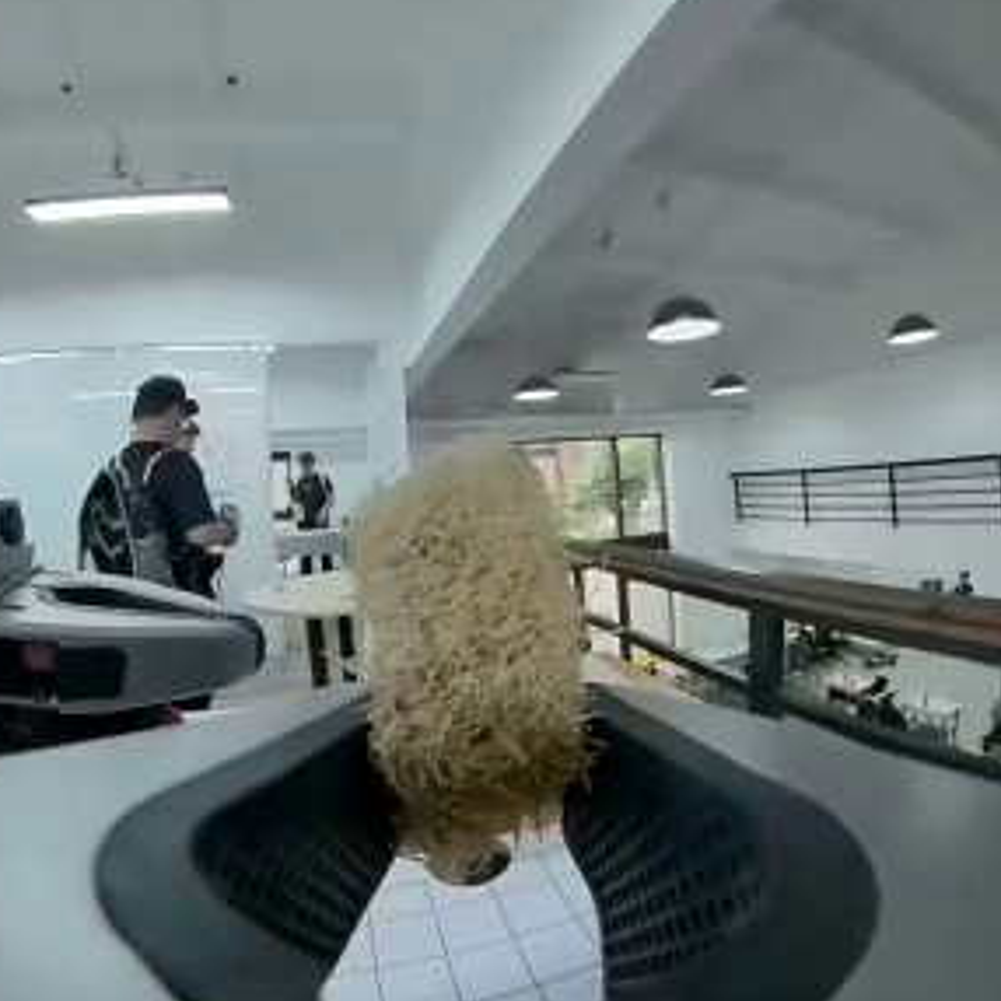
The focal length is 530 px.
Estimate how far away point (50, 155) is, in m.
2.764
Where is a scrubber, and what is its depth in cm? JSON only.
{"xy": [470, 673], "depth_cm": 9.0}
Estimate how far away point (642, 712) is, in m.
0.087
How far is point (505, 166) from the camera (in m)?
1.904
